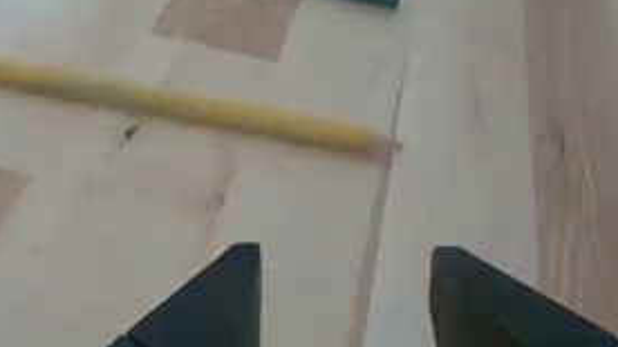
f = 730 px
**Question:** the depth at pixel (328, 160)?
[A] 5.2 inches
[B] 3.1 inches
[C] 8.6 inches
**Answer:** C

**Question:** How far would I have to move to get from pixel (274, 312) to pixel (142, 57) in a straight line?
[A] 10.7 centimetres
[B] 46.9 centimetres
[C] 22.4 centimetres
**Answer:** A

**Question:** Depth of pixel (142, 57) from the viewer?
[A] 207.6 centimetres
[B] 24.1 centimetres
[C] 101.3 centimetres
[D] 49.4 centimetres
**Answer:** B

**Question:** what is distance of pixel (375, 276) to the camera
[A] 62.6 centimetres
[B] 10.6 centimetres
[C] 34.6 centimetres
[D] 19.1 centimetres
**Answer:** D

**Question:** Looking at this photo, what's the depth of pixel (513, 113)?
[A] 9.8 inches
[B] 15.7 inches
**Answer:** A

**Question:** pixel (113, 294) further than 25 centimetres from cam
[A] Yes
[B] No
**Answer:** B

